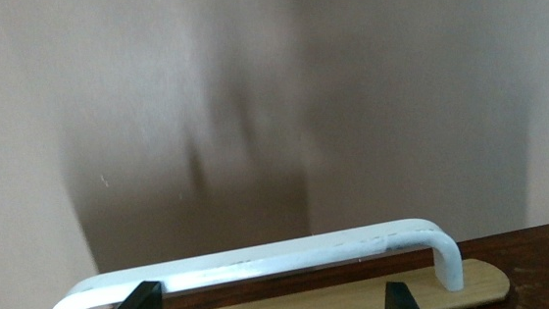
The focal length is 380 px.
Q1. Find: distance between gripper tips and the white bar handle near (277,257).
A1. The separation between the fingertips and the white bar handle near (277,257) measures 19 mm.

